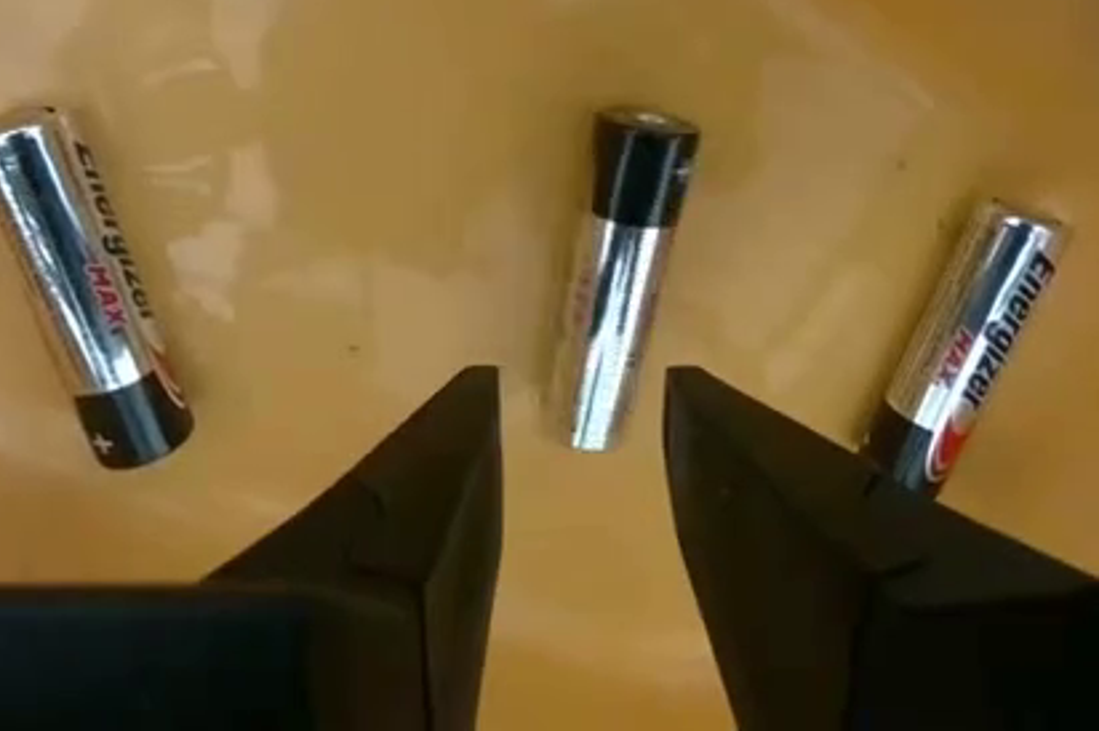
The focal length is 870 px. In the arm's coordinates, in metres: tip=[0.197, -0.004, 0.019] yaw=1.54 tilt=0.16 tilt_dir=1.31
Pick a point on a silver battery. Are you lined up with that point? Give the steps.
Silver battery: at (620, 265)
Going straight down, the gripper lands at: (554, 320)
Error right in the image ≈ 0.009 m
Error up in the image ≈ 0.009 m
Image right, in the arm's axes = (cos(yaw), sin(yaw)) = (cos(1.54), sin(1.54)) = (0.031, 1.000)
Image up, in the arm's axes = (-sin(yaw), cos(yaw)) = (-1.000, 0.031)
Move = error right × image right + error up × image up = 0.009 × (0.031, 1.000) + 0.009 × (-1.000, 0.031) = (-0.009, 0.009) m
Goal = tip + move = (0.197, -0.004) + (-0.009, 0.009) = (0.188, 0.005) m
Distance to move = √((-0.009)² + 0.009²) = 0.013 m
Lined up (within 0.02 m)? 0.013 < 0.02, so yes
